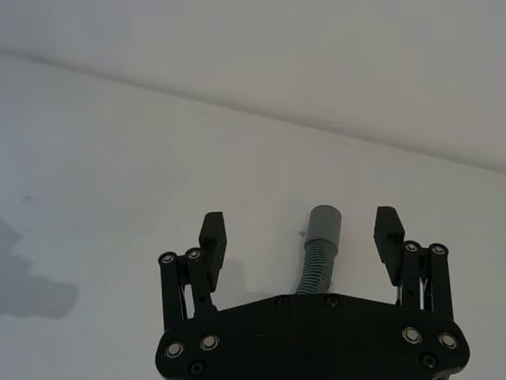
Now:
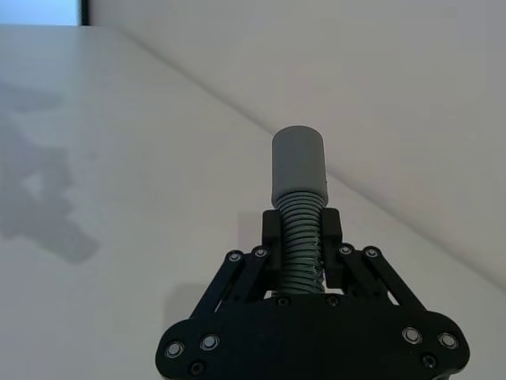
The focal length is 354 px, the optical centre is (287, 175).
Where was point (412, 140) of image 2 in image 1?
[338, 60]
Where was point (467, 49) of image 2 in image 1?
out of view
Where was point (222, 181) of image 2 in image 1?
[167, 171]
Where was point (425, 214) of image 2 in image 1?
[374, 126]
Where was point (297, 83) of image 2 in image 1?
[202, 40]
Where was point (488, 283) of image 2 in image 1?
[449, 168]
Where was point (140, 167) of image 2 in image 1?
[73, 192]
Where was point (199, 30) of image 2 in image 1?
[70, 17]
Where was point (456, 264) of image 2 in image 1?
[416, 162]
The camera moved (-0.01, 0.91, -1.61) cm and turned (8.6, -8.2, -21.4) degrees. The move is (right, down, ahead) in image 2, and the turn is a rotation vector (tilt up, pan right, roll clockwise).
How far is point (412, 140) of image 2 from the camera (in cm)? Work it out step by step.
Same point in image 1: (338, 60)
Lens distortion: small
Without the rotation = (338, 60) rotated by (-8.6, 8.2, 21.4) degrees = (417, 148)
Shift in y = 148 - 140 = 8 px, too small to triangulate
Depth by eye ≈ 37.4 cm
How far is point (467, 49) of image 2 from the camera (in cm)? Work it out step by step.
Same point in image 1: out of view, so can't triangulate
Depth by eye ≈ 30.9 cm
